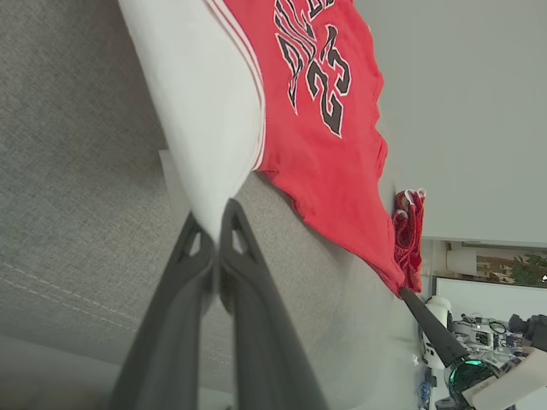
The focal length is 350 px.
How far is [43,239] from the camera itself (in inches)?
5.57

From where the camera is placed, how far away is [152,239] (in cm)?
19.0

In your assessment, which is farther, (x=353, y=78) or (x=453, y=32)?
(x=453, y=32)

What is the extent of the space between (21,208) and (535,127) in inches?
45.70

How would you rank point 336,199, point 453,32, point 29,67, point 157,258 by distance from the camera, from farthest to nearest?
point 453,32 → point 336,199 → point 157,258 → point 29,67

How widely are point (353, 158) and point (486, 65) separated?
2.252ft

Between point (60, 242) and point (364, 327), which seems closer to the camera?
point (60, 242)

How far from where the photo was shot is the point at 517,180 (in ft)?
3.80

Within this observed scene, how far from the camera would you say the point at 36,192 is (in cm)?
13.5

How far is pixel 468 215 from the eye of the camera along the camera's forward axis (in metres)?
1.30

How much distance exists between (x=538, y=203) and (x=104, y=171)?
1334 millimetres

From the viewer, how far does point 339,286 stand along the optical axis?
431 mm

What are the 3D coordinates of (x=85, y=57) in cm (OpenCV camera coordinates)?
(-8.3, -6.6, 14.0)

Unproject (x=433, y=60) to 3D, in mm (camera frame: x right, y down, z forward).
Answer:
(376, -346, 890)

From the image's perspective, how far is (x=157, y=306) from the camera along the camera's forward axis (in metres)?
0.07

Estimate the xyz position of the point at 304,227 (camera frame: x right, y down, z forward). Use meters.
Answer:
(0.027, 0.020, 0.331)

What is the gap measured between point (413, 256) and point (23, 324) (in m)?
0.58

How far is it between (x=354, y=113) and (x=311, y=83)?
4.00 inches

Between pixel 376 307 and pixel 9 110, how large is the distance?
57.8 centimetres

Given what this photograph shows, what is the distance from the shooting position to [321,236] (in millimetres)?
366

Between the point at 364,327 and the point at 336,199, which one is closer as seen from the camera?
the point at 336,199

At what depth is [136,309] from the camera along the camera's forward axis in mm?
192

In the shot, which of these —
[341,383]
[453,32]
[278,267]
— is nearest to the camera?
[278,267]
